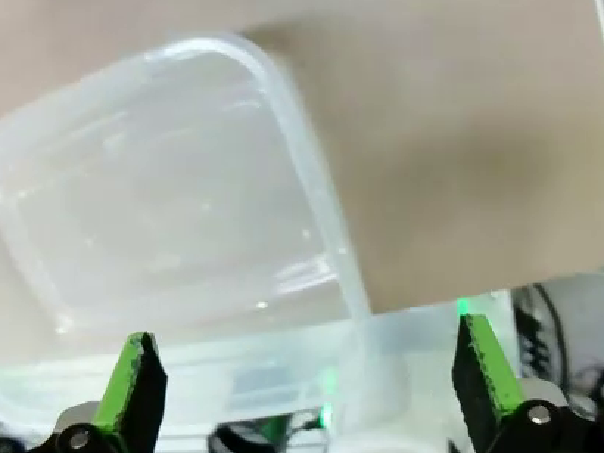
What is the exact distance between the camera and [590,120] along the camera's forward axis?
11.54 inches

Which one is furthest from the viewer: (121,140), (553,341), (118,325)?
(553,341)

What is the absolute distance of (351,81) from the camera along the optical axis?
31.4cm

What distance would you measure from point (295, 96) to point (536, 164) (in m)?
0.157

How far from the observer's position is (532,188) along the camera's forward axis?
0.317 meters

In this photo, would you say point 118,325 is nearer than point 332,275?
No

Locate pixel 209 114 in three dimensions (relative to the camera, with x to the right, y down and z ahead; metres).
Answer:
(-0.060, -0.073, 0.339)

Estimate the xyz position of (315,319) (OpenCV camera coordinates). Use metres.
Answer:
(0.010, 0.067, 0.386)

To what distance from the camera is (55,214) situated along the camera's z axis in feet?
1.298

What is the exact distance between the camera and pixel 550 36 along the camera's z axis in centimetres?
27.9

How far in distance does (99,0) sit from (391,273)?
0.272 m

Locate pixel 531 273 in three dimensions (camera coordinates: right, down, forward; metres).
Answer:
(0.155, 0.033, 0.340)

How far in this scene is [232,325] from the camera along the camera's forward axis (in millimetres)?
403

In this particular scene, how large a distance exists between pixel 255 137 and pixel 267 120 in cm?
1.5

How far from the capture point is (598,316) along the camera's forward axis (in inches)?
51.83

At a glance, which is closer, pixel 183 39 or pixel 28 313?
pixel 183 39

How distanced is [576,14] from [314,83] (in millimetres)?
167

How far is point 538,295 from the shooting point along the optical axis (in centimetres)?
131.3

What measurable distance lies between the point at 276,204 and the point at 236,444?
1.060 ft

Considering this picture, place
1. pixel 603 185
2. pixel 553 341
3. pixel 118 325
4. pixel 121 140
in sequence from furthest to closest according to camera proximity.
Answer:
pixel 553 341 > pixel 118 325 > pixel 121 140 > pixel 603 185

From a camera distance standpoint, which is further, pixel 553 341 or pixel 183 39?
pixel 553 341

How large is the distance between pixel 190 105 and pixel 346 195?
11.8 centimetres

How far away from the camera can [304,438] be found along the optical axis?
559 mm
